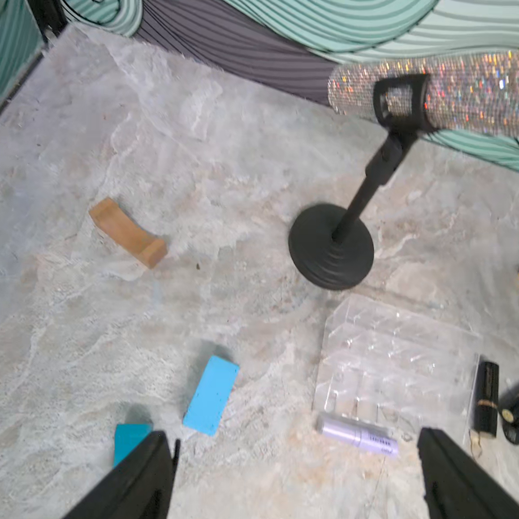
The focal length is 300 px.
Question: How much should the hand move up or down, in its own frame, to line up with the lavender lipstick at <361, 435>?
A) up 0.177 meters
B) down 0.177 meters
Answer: B)

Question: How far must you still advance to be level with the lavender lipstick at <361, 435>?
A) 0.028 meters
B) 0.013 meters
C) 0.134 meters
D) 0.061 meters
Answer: C)

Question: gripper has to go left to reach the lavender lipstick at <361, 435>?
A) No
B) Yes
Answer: A)

